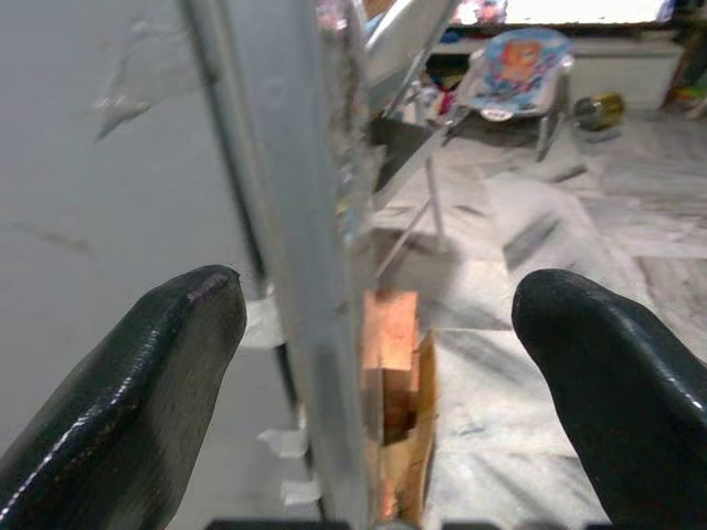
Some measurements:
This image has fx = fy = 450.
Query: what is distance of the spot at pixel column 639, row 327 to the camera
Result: It's roughly 7.0 cm from the lens.
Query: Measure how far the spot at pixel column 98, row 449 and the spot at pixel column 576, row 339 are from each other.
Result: I'd say 7.6 cm.
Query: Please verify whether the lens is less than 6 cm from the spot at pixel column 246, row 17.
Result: nope
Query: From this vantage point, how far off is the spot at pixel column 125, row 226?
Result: The depth is 20.7 cm.
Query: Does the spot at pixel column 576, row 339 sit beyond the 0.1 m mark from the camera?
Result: nope
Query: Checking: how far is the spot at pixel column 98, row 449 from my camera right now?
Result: Estimated at 5.5 cm.
